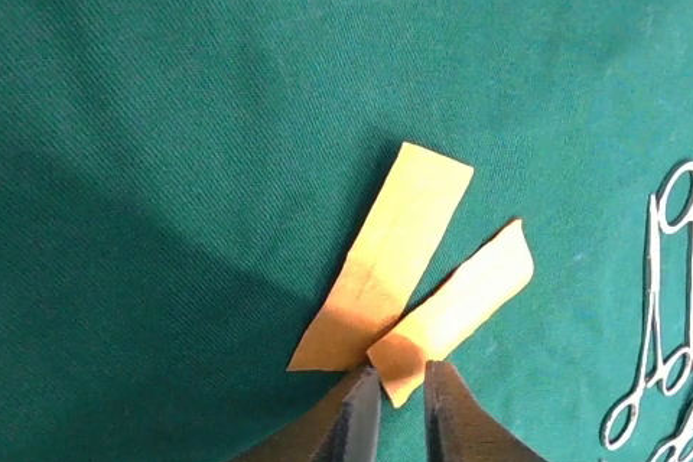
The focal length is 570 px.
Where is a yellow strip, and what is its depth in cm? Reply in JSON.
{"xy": [404, 224], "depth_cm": 13.1}
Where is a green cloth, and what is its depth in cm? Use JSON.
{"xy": [186, 119], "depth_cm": 9.4}
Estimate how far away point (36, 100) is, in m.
0.080
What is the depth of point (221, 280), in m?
0.109
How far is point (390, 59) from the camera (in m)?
0.113
